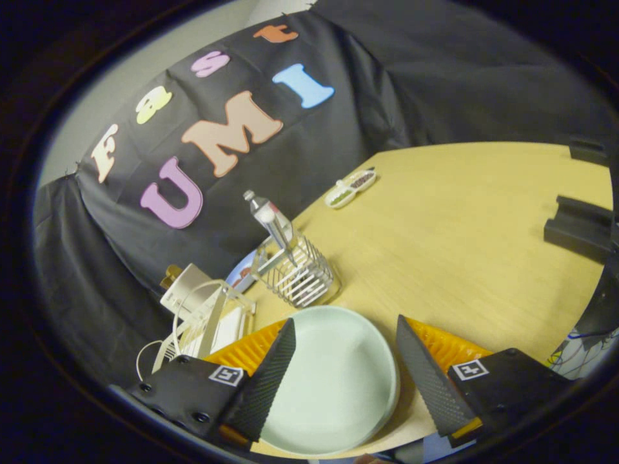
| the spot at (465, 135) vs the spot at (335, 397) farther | spot at (465, 135) |
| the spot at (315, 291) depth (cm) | 26.1 |
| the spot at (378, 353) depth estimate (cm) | 14.4 |
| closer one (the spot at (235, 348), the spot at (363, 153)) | spot at (235, 348) |
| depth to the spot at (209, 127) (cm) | 73.9 |
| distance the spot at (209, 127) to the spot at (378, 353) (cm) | 101.0 |
